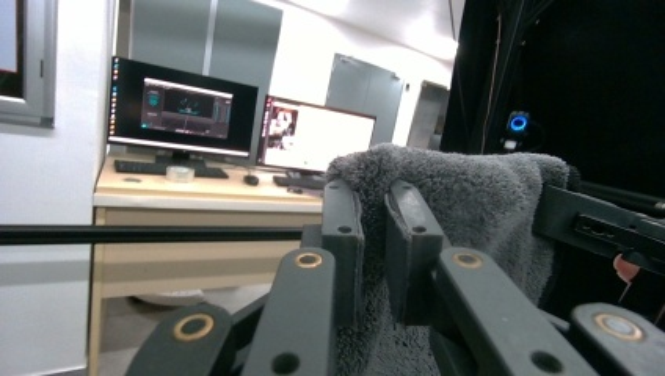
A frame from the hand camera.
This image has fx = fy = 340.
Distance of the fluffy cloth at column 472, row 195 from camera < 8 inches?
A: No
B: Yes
B
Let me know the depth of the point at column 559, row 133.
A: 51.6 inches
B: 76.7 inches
A
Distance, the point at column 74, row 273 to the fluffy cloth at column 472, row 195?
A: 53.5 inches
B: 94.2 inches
A
